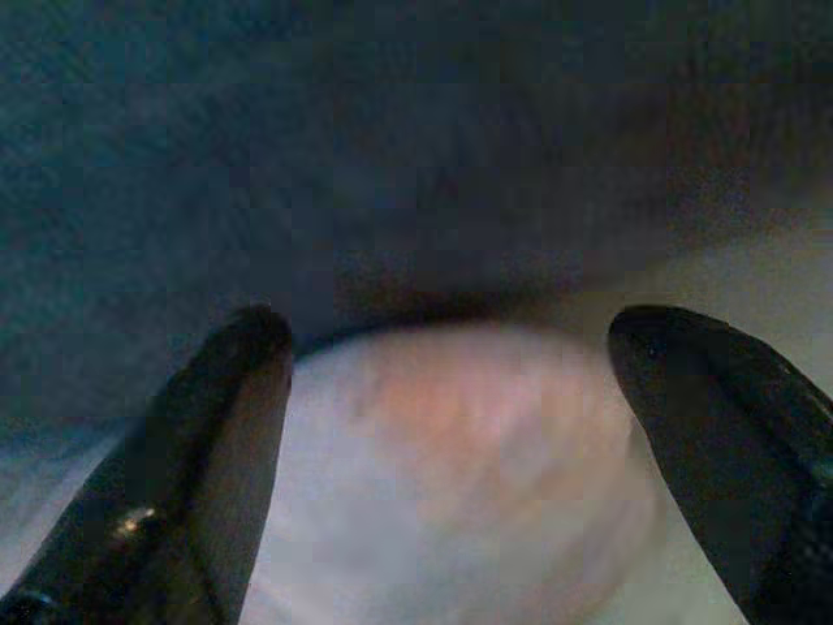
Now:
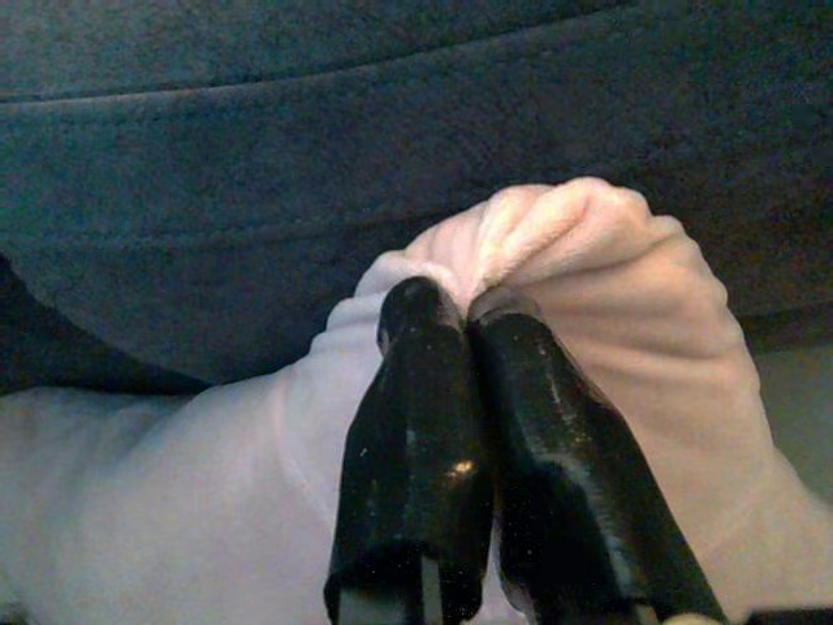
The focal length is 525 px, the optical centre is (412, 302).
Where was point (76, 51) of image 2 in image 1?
out of view
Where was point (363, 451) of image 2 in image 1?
on the gripper
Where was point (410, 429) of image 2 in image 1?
on the gripper
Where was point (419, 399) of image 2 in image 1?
on the gripper
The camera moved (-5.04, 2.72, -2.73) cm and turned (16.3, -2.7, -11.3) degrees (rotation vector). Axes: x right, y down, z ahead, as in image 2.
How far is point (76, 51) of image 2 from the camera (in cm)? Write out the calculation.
Same point in image 1: out of view, so can't triangulate
Estimated depth: about 12.7 cm
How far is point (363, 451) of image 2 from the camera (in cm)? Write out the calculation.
Same point in image 1: it moves with the camera, so can't triangulate
Estimated depth: about 6.1 cm
